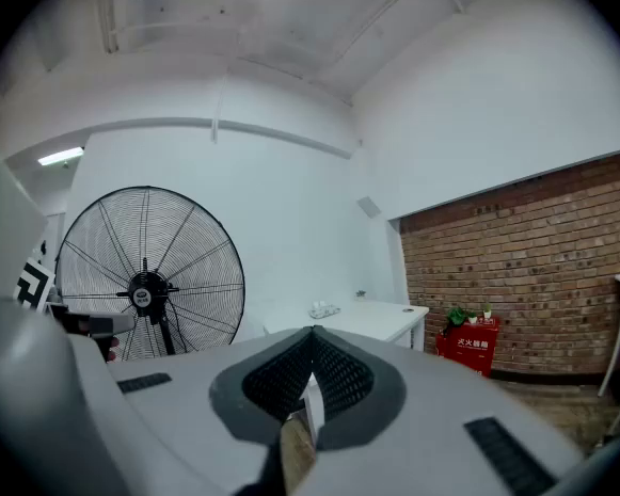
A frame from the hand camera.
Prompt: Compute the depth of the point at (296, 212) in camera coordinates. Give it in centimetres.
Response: That's 110.7 cm.

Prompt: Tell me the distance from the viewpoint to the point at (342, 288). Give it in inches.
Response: Roughly 47.2 in from the viewpoint.

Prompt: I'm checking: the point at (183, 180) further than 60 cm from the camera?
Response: Yes.

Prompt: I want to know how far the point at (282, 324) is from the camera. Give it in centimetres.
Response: Somewhere near 85.2 cm.

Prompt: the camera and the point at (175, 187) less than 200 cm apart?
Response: Yes.

